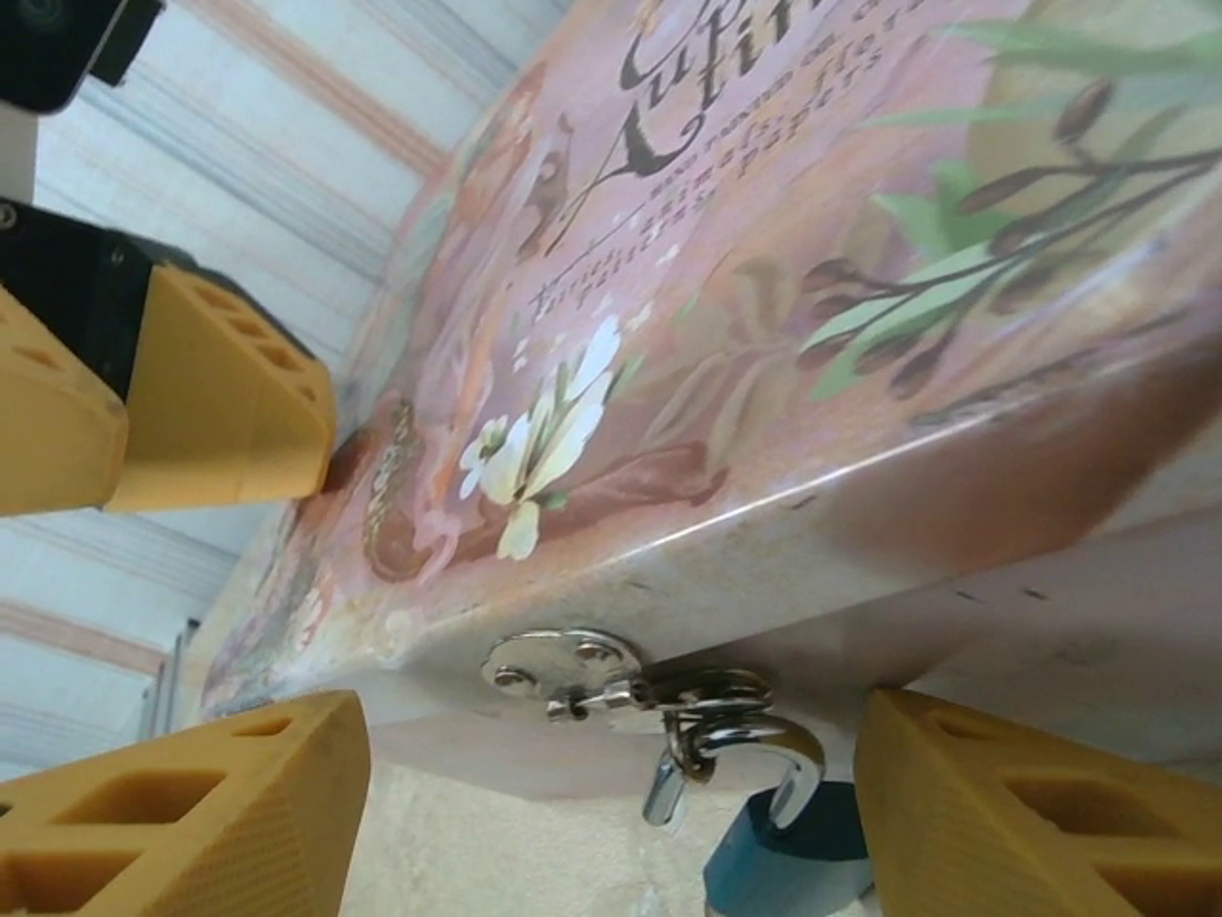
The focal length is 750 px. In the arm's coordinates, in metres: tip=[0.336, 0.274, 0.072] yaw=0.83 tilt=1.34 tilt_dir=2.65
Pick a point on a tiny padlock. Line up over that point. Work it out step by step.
Tiny padlock: at (791, 860)
Going straight down, the gripper lands at: (612, 725)
Gap right in the picture: about 0.000 m
Gap up in the picture: about -0.009 m
Picture right, in the arm's axes = (cos(yaw), sin(yaw)) = (cos(0.83), sin(0.83)) = (0.675, 0.738)
Picture up, in the arm's axes = (-sin(yaw), cos(yaw)) = (-0.738, 0.675)
Move = gap right * picture right + gap up * picture up = 0.000 * (0.675, 0.738) + (-0.009) * (-0.738, 0.675) = (0.007, -0.006) m
Target = tip + move = (0.336, 0.274) + (0.007, -0.006) = (0.343, 0.268) m
Length of the move = sqrt(0.007^2 + (-0.006)^2) = 0.009 m
Lined up before the move (within 0.02 m)? 0.009 < 0.02, so yes
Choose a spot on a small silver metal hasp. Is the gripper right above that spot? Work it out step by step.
Small silver metal hasp: at (621, 686)
Going straight down, the gripper lands at: (612, 725)
Gap right in the picture: about 0.007 m
Gap up in the picture: about 0.001 m
Picture right, in the arm's axes = (cos(yaw), sin(yaw)) = (cos(0.83), sin(0.83)) = (0.675, 0.738)
Picture up, in the arm's axes = (-sin(yaw), cos(yaw)) = (-0.738, 0.675)
Move = gap right * picture right + gap up * picture up = 0.007 * (0.675, 0.738) + 0.001 * (-0.738, 0.675) = (0.004, 0.006) m
Target = tip + move = (0.336, 0.274) + (0.004, 0.006) = (0.340, 0.280) m
Length of the move = sqrt(0.004^2 + 0.006^2) = 0.007 m
Lined up (within 0.02 m)? 0.007 < 0.02, so yes
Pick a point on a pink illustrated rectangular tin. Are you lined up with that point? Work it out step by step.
Pink illustrated rectangular tin: at (764, 344)
Going straight down, the gripper lands at: (612, 725)
Gap right in the picture: about 0.045 m
Gap up in the picture: about 0.014 m
Picture right, in the arm's axes = (cos(yaw), sin(yaw)) = (cos(0.83), sin(0.83)) = (0.675, 0.738)
Picture up, in the arm's axes = (-sin(yaw), cos(yaw)) = (-0.738, 0.675)
Move = gap right * picture right + gap up * picture up = 0.045 * (0.675, 0.738) + 0.014 * (-0.738, 0.675) = (0.020, 0.043) m
Target = tip + move = (0.336, 0.274) + (0.020, 0.043) = (0.356, 0.317) m
Length of the move = sqrt(0.020^2 + 0.043^2) = 0.047 m
Lined up (within 0.02 m)? 0.047 >= 0.02, so no
